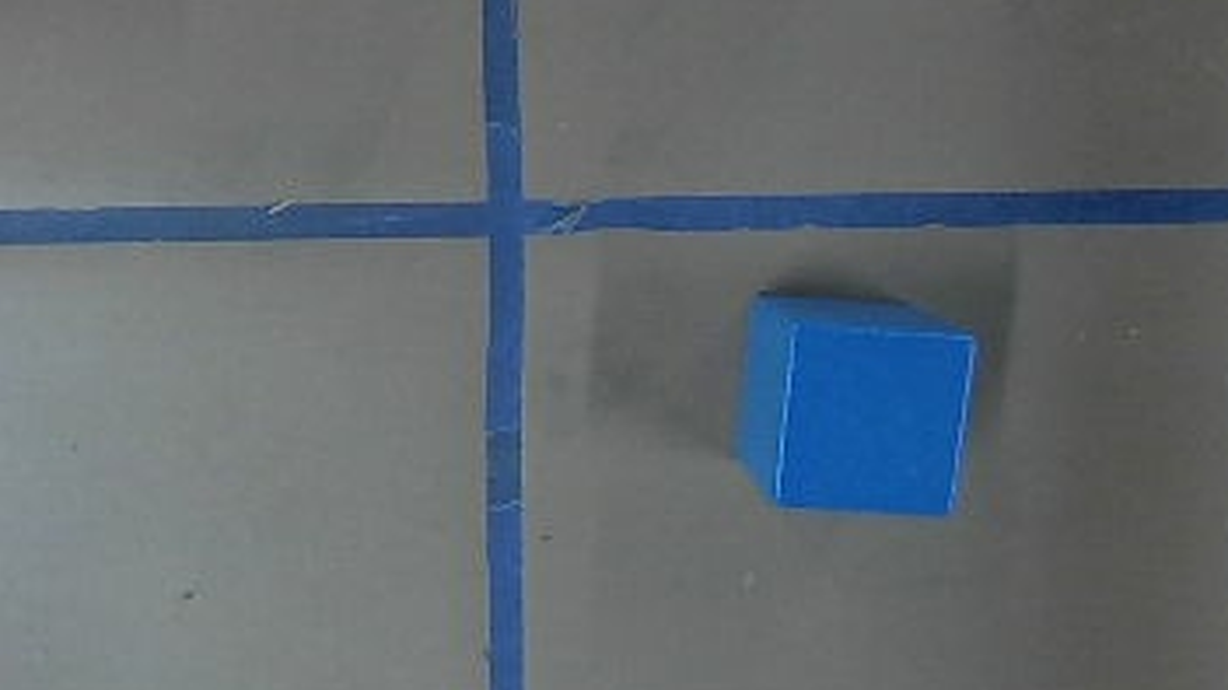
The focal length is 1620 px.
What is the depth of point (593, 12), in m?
0.452
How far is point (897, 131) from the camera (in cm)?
45.9
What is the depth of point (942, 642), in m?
0.484
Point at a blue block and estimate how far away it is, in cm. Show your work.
Position in the image: (855, 387)
Edge pixels: (741, 397), (968, 414)
Size in pixels = sqrt((968 - 741)**2 + (414 - 397)**2) = 228 px
Real size ~ 6.3 cm
Distance = focal length * real size / size in pixels = 1620 * 6.3 / 228 = 44.8 cm
